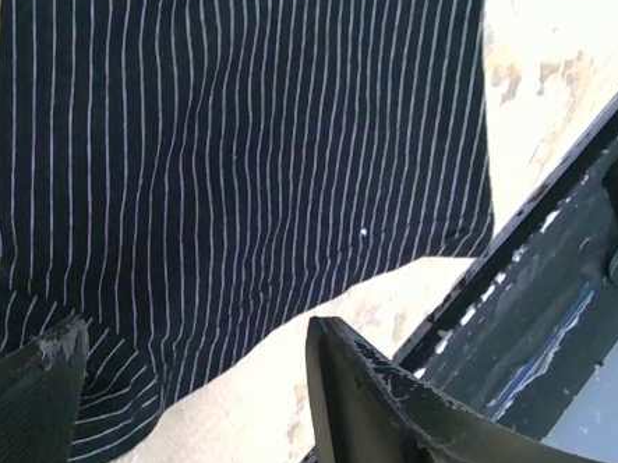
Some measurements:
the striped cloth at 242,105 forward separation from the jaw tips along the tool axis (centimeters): 8
